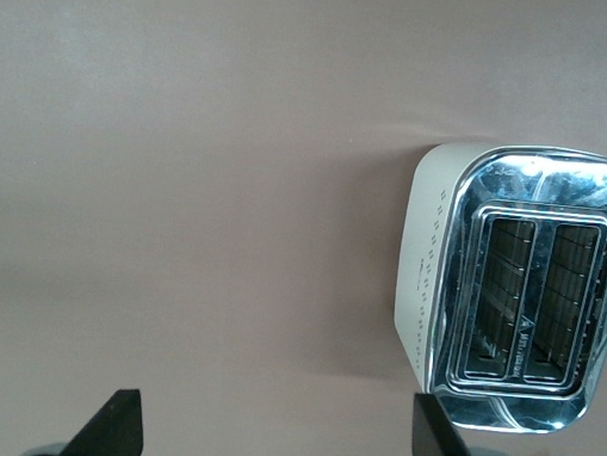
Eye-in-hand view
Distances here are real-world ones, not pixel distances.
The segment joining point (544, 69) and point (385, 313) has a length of 33.0 centimetres.
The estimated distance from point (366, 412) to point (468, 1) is 49.9 centimetres.
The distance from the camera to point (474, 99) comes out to 51.2 centimetres.
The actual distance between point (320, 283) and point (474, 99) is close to 27.4 centimetres.
